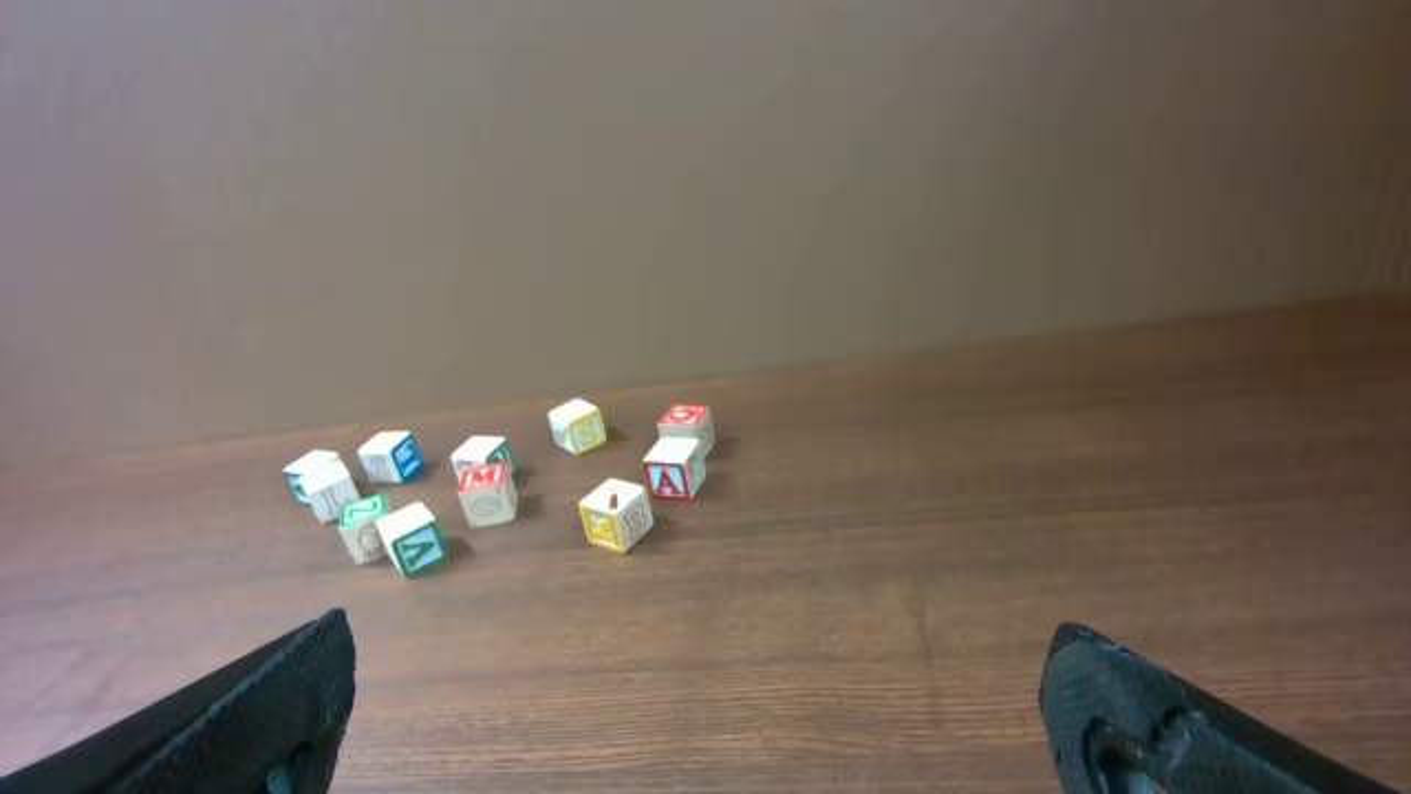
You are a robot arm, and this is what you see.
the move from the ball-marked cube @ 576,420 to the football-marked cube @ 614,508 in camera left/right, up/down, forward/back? right: 4.2 cm / down: 4.7 cm / back: 12.1 cm
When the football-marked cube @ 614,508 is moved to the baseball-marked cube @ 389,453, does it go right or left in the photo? left
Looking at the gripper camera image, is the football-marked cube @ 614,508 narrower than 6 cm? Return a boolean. true
